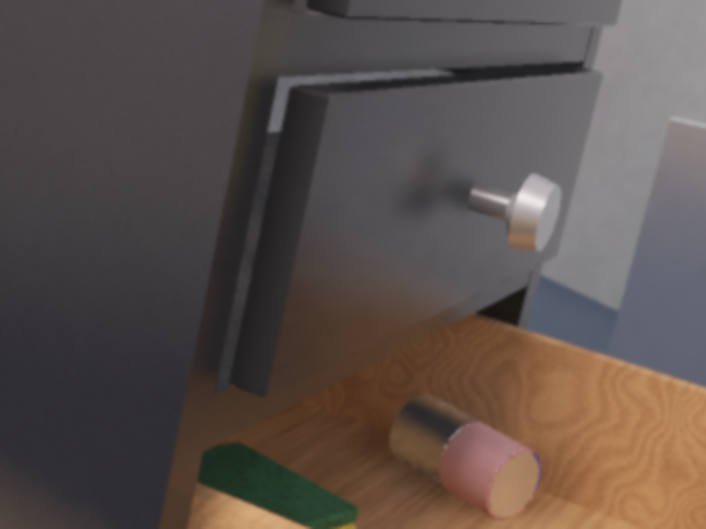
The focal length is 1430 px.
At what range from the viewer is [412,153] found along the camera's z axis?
17.52 inches

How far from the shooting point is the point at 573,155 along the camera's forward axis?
62.9cm

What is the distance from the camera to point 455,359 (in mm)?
672

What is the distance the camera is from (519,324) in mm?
679

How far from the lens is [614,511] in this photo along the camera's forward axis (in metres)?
0.652

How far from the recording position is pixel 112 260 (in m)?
0.379

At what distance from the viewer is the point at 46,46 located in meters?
0.378
